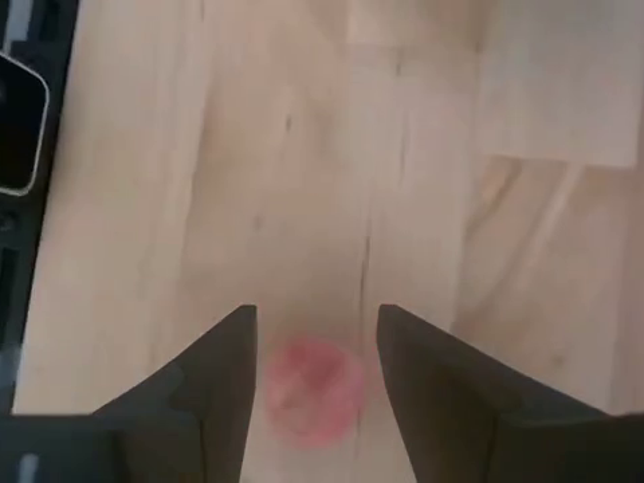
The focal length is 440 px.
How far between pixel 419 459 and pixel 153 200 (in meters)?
0.115

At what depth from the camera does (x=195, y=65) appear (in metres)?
0.151

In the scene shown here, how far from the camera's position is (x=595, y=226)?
138 millimetres

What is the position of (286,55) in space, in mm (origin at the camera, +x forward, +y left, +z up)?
(149, 12, 64)

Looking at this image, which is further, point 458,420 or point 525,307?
point 525,307

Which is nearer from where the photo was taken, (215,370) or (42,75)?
(215,370)

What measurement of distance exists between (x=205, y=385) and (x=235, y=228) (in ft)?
0.286

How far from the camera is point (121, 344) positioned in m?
0.145

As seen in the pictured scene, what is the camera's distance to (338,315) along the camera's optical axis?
5.54 inches

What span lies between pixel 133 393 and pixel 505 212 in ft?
0.393

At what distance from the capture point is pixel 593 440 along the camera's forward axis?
0.045 m

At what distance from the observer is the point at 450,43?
0.146 meters

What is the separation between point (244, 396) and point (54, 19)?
0.516ft

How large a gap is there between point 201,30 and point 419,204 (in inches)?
3.87

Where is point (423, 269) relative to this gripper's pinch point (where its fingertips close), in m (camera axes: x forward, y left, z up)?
(0.031, -0.031, 0.011)

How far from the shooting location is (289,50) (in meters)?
0.149

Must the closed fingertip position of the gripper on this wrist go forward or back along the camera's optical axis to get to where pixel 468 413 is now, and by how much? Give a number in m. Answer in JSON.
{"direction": "back", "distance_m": 0.043}

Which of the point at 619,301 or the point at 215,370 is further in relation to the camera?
the point at 619,301

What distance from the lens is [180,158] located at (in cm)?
14.9

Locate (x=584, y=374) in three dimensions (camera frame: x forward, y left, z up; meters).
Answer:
(0.135, -0.077, -0.039)

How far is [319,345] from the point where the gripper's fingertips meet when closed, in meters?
0.034

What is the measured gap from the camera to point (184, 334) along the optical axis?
0.144 meters

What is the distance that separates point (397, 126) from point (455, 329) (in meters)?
0.067

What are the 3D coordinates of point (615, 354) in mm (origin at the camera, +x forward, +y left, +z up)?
(135, -86, -33)

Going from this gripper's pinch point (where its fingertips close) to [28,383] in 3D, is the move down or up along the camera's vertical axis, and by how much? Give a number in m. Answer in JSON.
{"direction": "down", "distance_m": 0.032}
